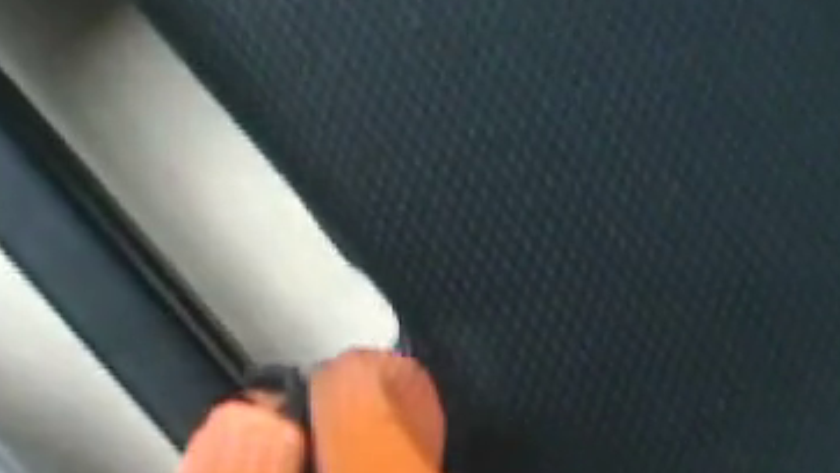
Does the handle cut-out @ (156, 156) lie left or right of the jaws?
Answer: Left
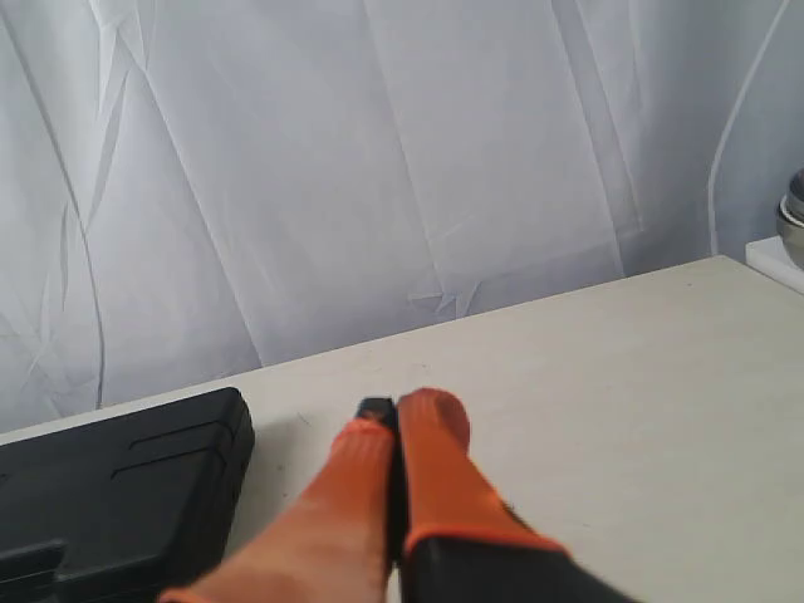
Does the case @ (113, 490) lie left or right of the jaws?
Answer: Left
